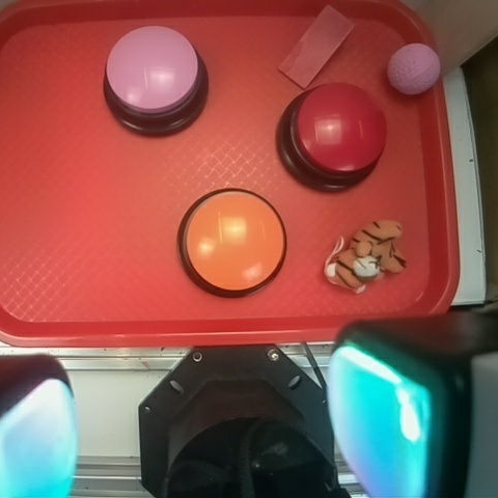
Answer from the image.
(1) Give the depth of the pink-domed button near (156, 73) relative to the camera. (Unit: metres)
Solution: Roughly 0.261m from the viewpoint.
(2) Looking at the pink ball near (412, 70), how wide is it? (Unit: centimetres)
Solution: Around 4.3cm, I'd say.
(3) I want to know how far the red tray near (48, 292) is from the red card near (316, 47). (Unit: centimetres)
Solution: 31.0cm or so.
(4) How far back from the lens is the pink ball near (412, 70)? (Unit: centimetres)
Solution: Around 26.9cm.
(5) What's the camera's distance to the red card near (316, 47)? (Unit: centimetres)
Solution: Maybe 28.6cm.
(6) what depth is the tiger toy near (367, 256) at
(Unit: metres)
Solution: Roughly 0.259m.
